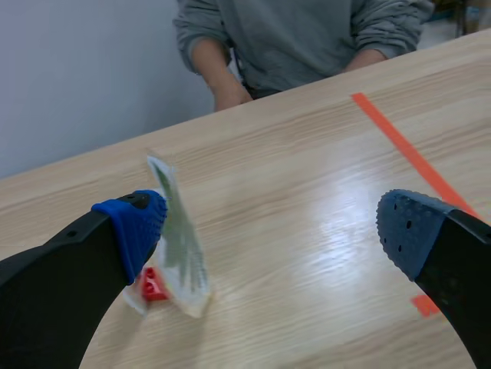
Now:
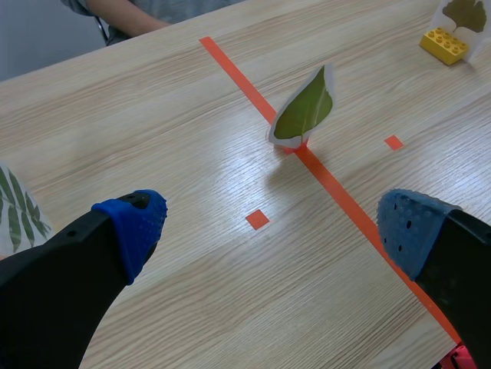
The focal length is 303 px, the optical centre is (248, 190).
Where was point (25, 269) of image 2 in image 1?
on the gripper
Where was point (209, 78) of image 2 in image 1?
[362, 135]
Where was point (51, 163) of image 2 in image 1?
[206, 206]
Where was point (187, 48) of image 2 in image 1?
[338, 103]
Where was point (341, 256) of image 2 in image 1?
out of view
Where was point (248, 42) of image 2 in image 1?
[404, 100]
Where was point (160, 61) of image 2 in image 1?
[311, 114]
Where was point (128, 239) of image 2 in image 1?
on the gripper
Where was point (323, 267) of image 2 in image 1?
out of view
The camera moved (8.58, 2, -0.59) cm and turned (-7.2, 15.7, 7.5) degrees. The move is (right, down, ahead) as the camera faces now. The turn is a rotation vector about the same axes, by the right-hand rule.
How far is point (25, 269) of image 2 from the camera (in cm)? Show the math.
Match in image 1: it moves with the camera, so can't triangulate
Depth by eye ≈ 6.0 cm
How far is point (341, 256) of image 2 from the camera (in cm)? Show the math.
Match in image 1: out of view, so can't triangulate
Depth by eye ≈ 32.2 cm
